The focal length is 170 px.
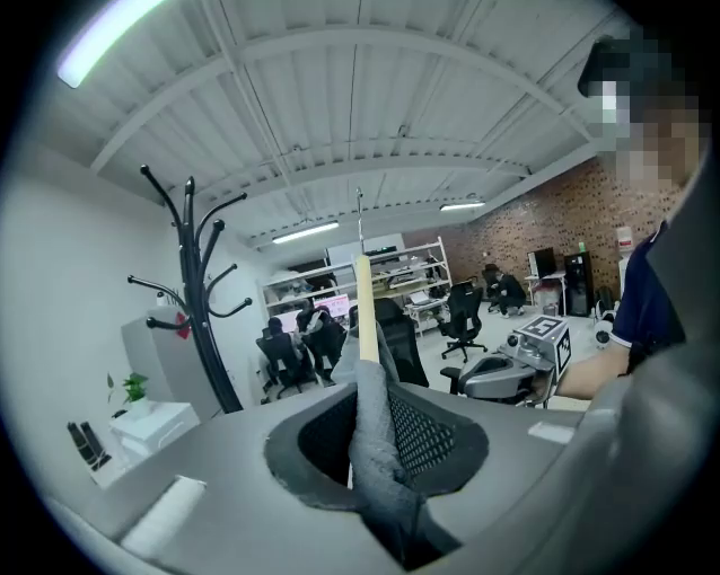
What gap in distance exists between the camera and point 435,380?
1807 mm

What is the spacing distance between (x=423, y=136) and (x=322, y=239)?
8.953 ft

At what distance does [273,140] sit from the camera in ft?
3.94

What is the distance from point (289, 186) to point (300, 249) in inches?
80.96

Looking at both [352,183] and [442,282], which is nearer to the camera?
[352,183]

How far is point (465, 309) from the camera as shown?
73.75 inches

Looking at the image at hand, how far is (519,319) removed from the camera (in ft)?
7.90

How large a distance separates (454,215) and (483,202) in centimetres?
100.4

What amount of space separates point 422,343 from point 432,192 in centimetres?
298.3

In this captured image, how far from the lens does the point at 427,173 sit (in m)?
2.32

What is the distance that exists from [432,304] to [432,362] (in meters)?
1.06

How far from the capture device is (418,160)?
6.123 ft

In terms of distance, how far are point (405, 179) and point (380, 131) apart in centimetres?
118.5

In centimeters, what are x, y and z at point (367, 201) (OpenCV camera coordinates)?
(13.4, -161.8, 297.5)

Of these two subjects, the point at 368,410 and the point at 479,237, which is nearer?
the point at 368,410

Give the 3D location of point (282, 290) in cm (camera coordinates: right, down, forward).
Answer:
(-165.2, 5.9, 345.7)

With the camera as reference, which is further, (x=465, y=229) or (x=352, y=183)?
(x=465, y=229)

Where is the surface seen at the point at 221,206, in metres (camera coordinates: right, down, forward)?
(-0.375, -0.220, 0.363)

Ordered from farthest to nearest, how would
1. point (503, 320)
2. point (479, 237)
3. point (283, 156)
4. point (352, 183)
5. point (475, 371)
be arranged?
point (479, 237) > point (503, 320) > point (352, 183) > point (283, 156) > point (475, 371)

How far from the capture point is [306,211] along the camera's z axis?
9.127ft

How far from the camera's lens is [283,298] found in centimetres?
323.7

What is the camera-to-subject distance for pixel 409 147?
5.579ft

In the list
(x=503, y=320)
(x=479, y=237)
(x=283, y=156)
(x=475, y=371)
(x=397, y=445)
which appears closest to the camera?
(x=397, y=445)
